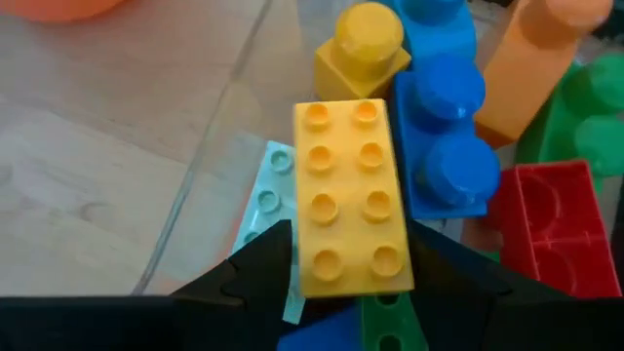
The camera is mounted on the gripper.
Depth estimate for point x=322, y=290, please.
Answer: About 8.8cm.
Depth reading at point x=567, y=58?
Answer: The depth is 13.9cm.
depth of point x=479, y=88
Answer: Close to 11.8cm.
